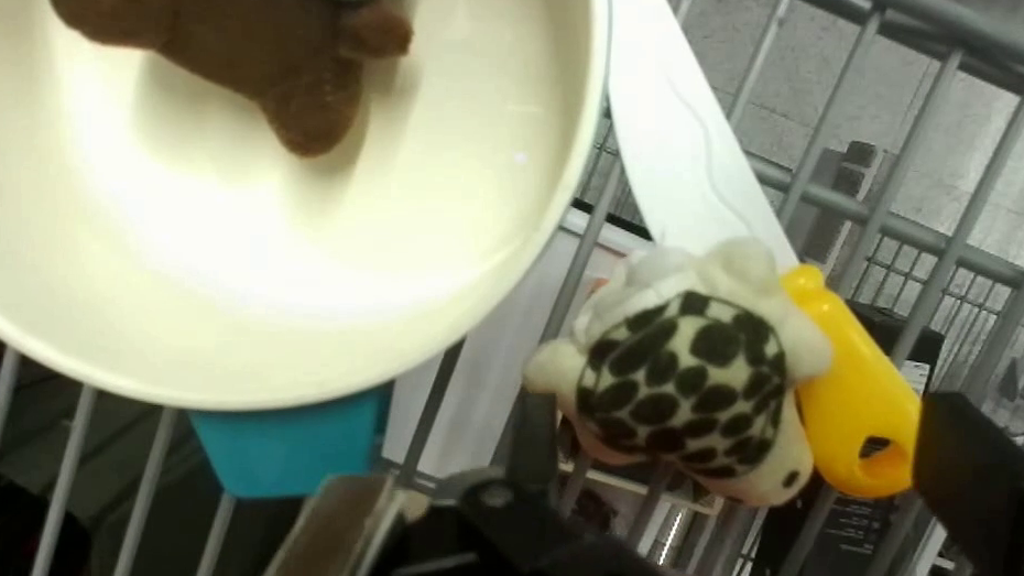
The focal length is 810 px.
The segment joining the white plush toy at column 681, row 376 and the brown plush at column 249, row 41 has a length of 0.104 meters.
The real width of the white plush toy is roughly 0.064 meters.
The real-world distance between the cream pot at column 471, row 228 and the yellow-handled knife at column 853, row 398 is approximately 0.093 meters.
